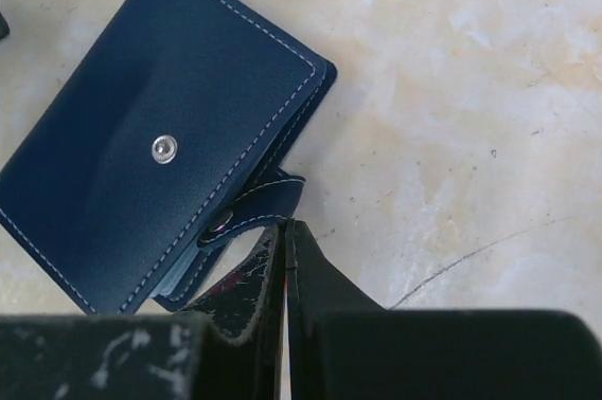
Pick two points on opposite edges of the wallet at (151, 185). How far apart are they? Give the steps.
Real span: about 10.7 cm
Opposite edges: (70, 296), (270, 23)
Apparent span = sqrt((270 - 70)^2 + (296 - 23)^2) = 338 px
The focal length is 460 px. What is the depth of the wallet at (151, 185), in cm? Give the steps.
Distance from the camera = focal length * real span / apparent span = 460 * 10.7 / 338 = 14.6 cm
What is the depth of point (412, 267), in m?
0.165
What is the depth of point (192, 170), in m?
0.143
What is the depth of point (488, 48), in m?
0.167
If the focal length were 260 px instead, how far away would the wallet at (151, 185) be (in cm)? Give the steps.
Distance from the camera = focal length * real span / apparent span = 260 * 10.7 / 338 = 8.2 cm
